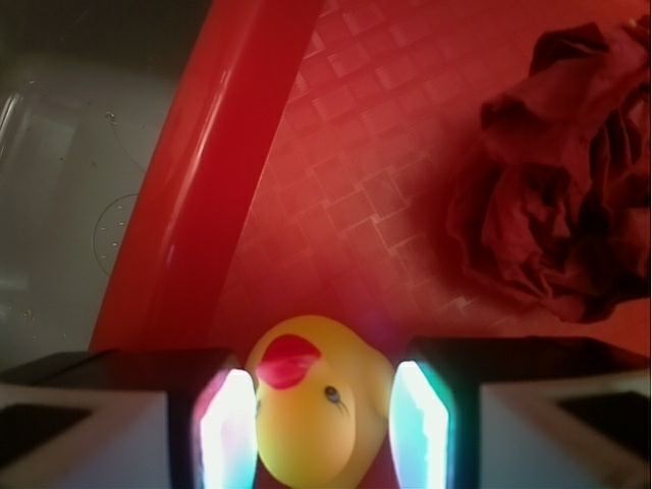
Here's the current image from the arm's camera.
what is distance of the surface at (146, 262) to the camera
3.0 in
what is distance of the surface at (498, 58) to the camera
3.6 in
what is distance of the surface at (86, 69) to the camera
4.5 in
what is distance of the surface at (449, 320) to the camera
3.5 in
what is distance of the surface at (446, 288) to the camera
3.6 in
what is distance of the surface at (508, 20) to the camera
3.6 in
